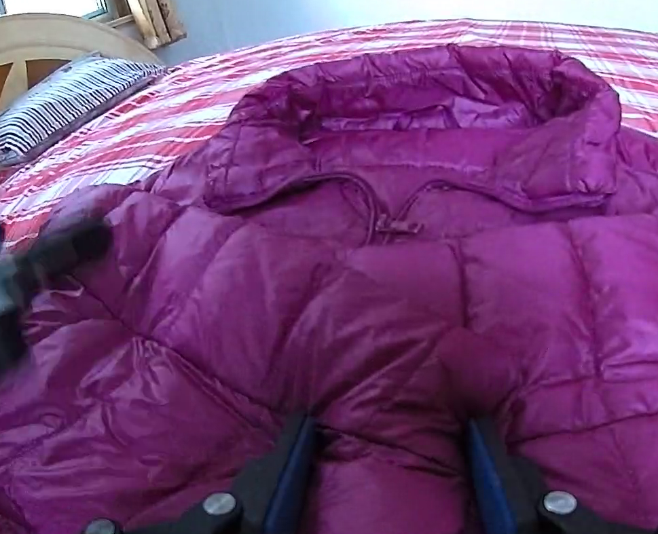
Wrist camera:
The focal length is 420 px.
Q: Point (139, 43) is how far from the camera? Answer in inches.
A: 54.9
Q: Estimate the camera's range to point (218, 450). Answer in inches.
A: 4.4
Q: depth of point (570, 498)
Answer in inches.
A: 2.5
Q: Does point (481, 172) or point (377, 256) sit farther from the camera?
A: point (481, 172)
